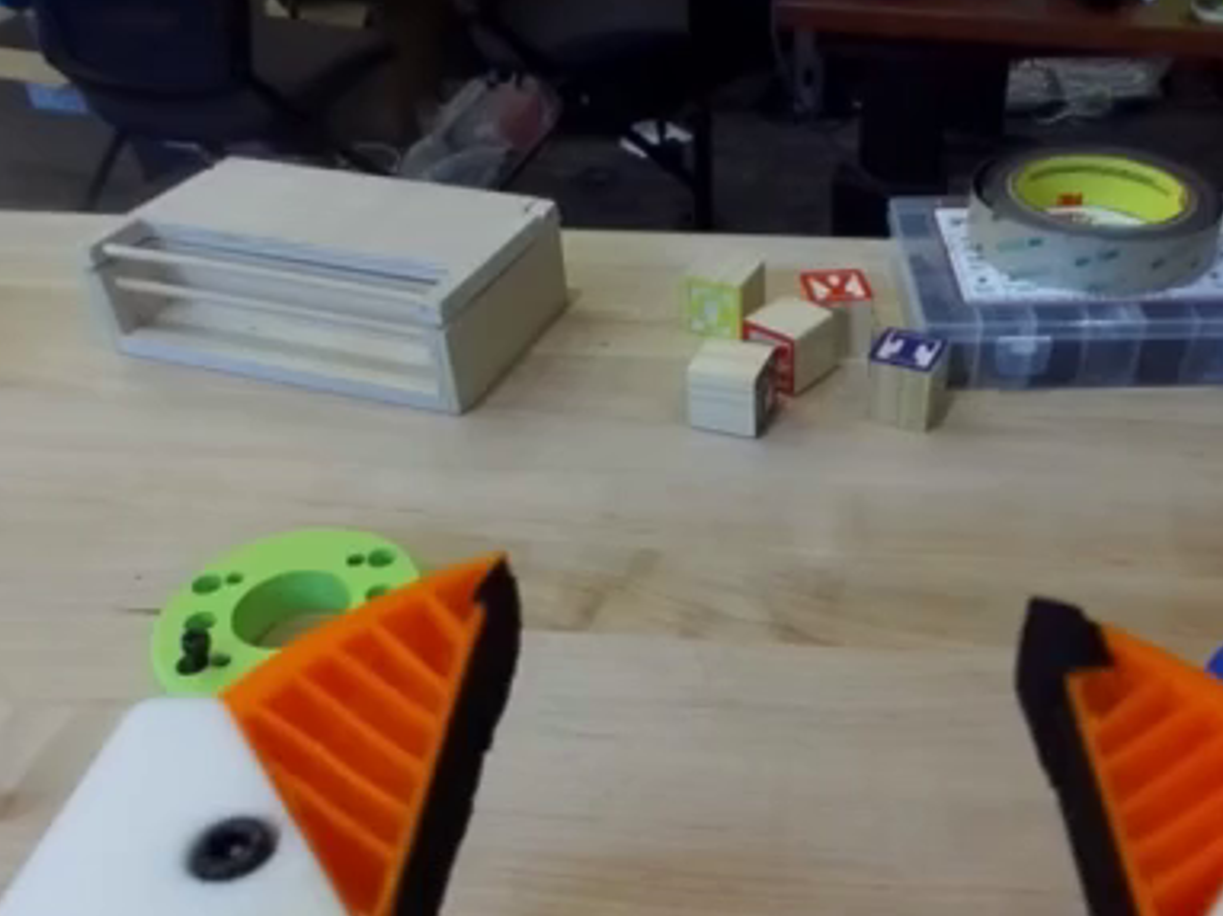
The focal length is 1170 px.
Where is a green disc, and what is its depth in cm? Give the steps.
Location: (289, 578)
Endpoints: (151, 661), (374, 535)
Span in the image = sqrt((374 - 151)**2 + (661 - 535)**2) = 256 px
Actual span ~ 8.1 cm
Distance from the camera = focal length * actual span / span in the image = 1170 * 8.1 / 256 = 37.0 cm
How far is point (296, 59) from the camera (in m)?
2.136
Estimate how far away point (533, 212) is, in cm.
54.5
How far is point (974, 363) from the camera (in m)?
0.512
